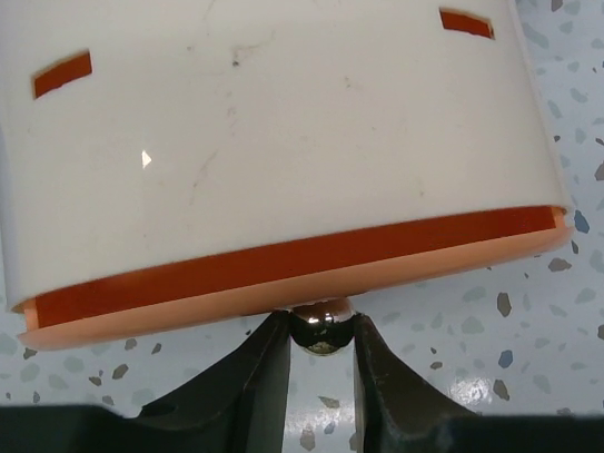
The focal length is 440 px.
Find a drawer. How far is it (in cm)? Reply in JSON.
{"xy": [294, 276], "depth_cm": 11.0}
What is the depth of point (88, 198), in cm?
10.9
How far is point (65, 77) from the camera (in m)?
0.113
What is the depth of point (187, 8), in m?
0.109
